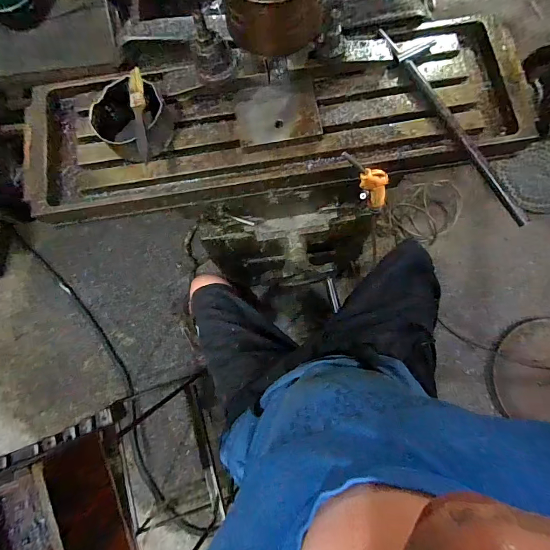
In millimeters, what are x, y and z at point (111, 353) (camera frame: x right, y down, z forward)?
(-660, 318, 1342)

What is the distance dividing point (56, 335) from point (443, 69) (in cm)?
156.3

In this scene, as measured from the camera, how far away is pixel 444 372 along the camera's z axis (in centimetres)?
131.4

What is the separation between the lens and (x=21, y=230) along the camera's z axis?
1412mm

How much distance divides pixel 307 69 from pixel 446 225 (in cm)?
108.4

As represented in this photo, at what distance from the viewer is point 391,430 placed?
0.291 m

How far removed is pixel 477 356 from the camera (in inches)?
51.21

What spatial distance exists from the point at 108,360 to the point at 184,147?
1.102 meters

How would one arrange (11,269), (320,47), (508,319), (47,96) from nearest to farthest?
(320,47) < (47,96) < (508,319) < (11,269)

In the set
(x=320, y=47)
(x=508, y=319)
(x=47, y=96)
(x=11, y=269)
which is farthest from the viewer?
(x=11, y=269)

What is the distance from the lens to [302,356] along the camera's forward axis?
0.646m

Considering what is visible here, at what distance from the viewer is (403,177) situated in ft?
4.466

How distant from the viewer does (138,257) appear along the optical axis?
1.414 m

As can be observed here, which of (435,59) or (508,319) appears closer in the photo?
(435,59)

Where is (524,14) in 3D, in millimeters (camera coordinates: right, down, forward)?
(1278, -1333, 1700)

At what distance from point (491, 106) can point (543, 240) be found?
41.28 inches

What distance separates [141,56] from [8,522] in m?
0.845

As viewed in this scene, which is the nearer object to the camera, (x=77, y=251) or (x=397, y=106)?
(x=397, y=106)

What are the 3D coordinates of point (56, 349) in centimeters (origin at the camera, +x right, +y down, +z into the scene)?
(-90.1, 30.6, 136.7)

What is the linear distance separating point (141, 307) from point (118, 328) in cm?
12.2

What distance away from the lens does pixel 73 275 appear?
1.394 metres

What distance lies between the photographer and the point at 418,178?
1.342m
